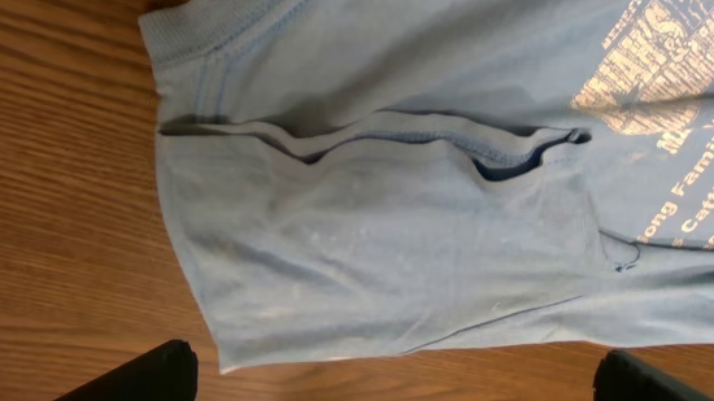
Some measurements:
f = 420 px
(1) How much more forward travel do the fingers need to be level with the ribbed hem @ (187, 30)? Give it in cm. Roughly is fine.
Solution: about 10 centimeters
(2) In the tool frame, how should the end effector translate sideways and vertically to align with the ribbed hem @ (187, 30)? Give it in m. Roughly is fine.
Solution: 0.08 meters left, then 0.07 meters up
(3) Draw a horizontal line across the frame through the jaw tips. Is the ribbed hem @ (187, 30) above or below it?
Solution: above
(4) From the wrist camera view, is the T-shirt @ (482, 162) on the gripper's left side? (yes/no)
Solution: no
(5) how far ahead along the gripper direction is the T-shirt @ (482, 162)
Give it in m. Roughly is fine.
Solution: about 0.11 meters
